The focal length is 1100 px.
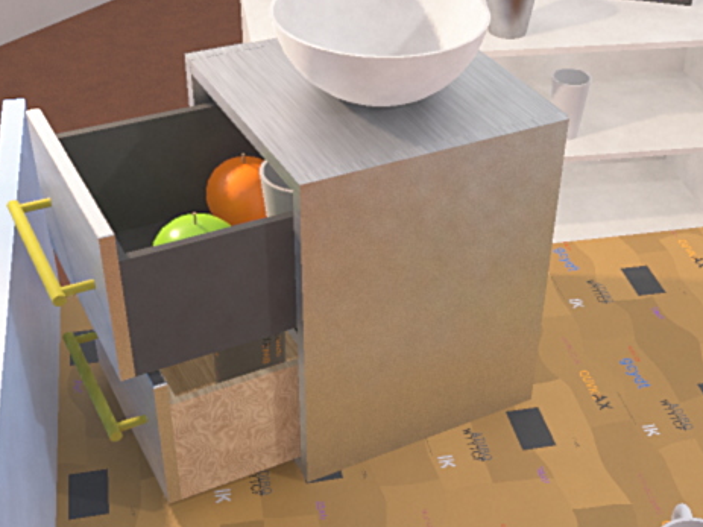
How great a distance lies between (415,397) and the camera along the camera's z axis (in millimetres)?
1051

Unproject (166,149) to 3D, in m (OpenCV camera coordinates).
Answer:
(-0.173, -0.107, 1.051)

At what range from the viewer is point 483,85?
997mm

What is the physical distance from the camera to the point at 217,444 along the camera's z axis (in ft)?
3.26

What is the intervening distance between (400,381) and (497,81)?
29.3 centimetres

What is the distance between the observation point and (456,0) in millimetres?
1006

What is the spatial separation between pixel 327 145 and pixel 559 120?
20.5 centimetres

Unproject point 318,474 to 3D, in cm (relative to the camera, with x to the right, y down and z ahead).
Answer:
(-3.1, 20.0, 104.6)

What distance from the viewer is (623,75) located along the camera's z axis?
6.792 ft

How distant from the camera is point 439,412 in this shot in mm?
1080

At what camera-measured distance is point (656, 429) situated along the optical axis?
1102 millimetres

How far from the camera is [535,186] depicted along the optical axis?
3.190 ft

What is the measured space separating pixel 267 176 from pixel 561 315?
1.456 feet

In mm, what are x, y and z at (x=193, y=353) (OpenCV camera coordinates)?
(-131, 74, 925)

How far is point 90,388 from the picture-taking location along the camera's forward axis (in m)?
1.02

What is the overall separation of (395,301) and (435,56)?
218mm

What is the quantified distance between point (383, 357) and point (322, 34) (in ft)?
0.99
